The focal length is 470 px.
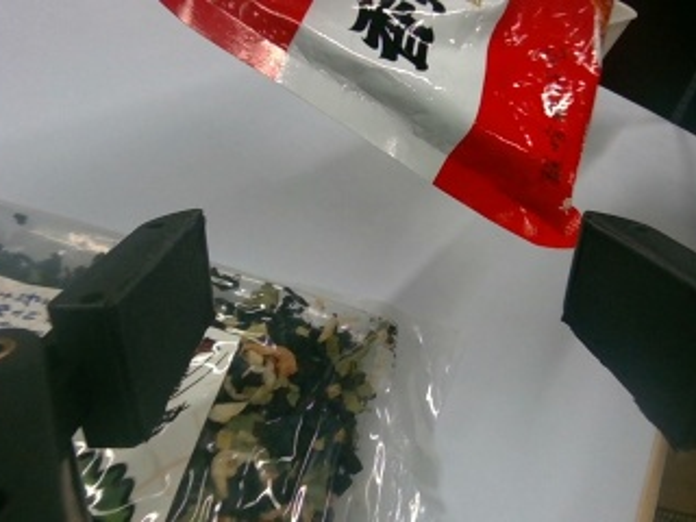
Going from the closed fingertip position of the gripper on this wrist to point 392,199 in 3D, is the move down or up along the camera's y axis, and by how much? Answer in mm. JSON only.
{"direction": "up", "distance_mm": 33}

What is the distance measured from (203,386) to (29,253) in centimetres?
9.8

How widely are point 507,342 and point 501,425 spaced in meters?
0.046

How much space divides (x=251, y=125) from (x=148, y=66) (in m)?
0.092

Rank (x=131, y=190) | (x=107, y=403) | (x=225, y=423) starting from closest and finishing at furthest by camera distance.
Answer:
1. (x=107, y=403)
2. (x=225, y=423)
3. (x=131, y=190)

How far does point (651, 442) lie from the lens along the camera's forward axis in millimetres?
213

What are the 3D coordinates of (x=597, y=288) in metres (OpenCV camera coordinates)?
(0.050, 0.005, 0.094)

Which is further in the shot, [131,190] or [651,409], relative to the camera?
[131,190]

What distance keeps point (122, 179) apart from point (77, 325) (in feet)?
0.661

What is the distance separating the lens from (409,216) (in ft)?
0.925

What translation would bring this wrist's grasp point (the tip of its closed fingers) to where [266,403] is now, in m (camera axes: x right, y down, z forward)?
(-0.035, 0.053, 0.052)

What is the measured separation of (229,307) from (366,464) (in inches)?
3.08

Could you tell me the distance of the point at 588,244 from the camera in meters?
0.095

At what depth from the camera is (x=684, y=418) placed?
0.076 metres

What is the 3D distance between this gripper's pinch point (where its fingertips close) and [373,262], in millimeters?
141

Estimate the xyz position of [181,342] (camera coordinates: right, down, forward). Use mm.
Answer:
(-32, 16, 91)

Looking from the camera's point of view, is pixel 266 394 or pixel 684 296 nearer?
pixel 684 296

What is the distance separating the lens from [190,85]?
326 millimetres

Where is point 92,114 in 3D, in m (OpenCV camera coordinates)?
(-0.150, -0.086, 0.280)

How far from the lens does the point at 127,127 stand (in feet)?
0.915

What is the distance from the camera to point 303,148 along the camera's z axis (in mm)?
306

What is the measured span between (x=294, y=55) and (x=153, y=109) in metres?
0.192

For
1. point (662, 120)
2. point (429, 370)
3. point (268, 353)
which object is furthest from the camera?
point (662, 120)

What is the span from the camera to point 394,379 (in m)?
0.195

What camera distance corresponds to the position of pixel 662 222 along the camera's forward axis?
348 mm

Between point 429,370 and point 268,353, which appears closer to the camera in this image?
point 268,353

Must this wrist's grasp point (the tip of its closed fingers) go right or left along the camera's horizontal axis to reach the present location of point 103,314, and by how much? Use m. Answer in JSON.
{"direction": "left", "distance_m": 0.042}
